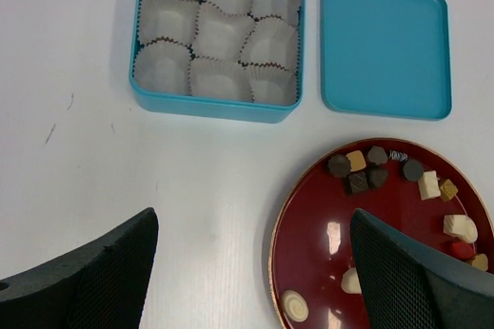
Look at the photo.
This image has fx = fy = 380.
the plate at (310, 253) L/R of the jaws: right
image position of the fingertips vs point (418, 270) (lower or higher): higher
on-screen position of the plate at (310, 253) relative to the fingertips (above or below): below
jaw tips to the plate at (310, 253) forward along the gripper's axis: 5.1 inches
